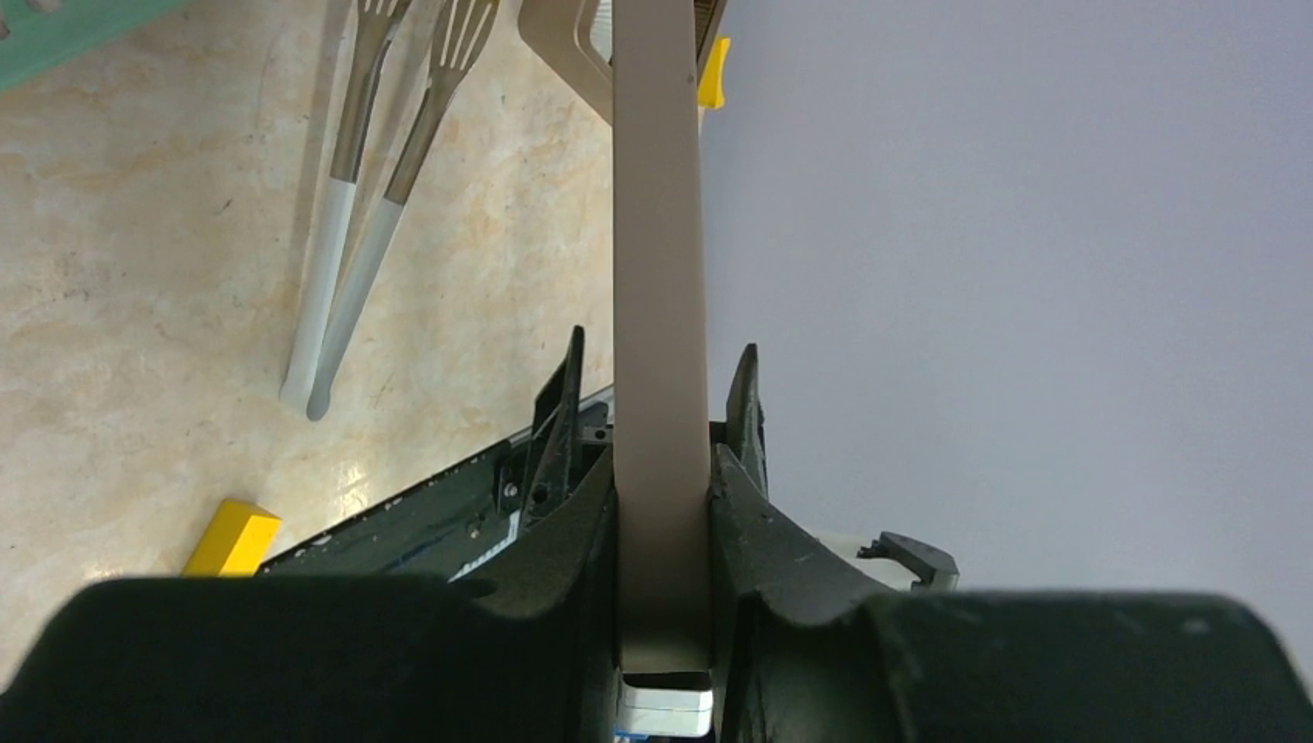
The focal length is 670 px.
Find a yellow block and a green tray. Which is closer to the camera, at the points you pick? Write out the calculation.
Yellow block: at (243, 525), depth ≈ 38.3 cm
Green tray: at (51, 37), depth ≈ 25.6 cm
Comparison: 25.6 < 38.3
Answer: green tray
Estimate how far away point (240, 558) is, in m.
0.39
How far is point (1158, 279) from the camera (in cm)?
71.8
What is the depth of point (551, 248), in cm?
61.5
